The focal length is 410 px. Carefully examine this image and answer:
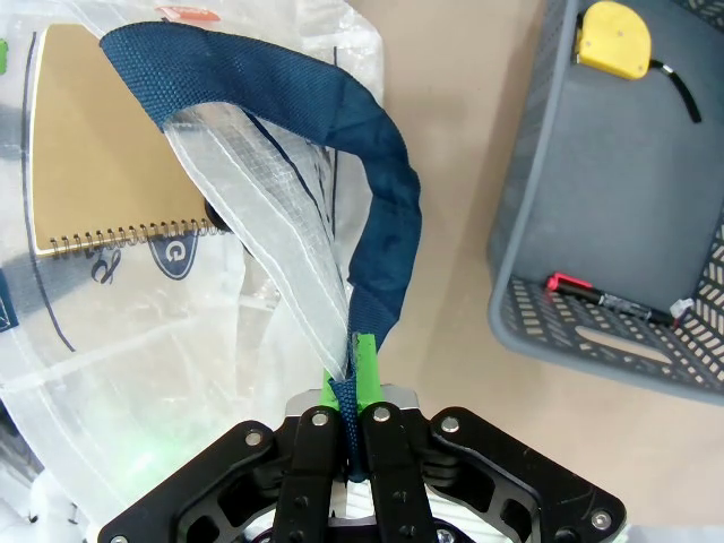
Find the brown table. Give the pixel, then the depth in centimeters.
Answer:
[453, 225], 32.5 centimeters

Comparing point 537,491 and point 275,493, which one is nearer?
point 537,491

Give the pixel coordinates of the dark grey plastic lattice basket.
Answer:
(532, 322)

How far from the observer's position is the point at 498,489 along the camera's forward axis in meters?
0.08

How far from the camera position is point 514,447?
89mm

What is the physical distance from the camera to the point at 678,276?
29.6cm

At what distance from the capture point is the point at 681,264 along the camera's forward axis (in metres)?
0.29

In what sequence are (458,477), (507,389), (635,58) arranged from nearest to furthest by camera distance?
(458,477) → (635,58) → (507,389)

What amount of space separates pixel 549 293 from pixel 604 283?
5.9 cm

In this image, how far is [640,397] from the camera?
327 mm

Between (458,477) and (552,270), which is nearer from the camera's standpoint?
(458,477)

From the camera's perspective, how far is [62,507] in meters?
0.42

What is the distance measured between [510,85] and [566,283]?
0.552 feet

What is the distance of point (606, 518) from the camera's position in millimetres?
63

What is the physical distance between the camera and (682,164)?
27.3 centimetres

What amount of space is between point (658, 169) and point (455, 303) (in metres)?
0.22

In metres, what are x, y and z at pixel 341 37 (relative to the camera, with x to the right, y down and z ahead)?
(-0.017, -0.186, 0.277)

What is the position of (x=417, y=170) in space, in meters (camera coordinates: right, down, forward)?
(0.044, -0.088, 0.320)

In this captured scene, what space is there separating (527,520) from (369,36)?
31.9cm
